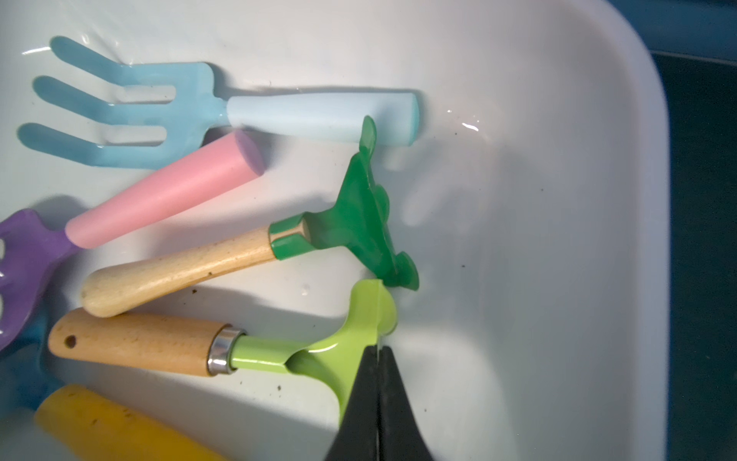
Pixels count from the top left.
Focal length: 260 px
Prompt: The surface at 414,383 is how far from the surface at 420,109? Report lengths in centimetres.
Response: About 13.1 cm.

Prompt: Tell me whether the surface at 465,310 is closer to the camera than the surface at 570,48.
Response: no

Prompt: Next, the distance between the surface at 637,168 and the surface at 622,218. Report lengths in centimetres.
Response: It's about 1.4 cm.

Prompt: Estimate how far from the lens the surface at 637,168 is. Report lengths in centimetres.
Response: About 7.8 cm.

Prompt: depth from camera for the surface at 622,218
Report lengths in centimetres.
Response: Depth: 8.0 cm.

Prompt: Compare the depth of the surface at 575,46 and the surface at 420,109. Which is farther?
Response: The surface at 420,109 is deeper.

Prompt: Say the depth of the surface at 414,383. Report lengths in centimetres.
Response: Estimated at 12.8 cm.

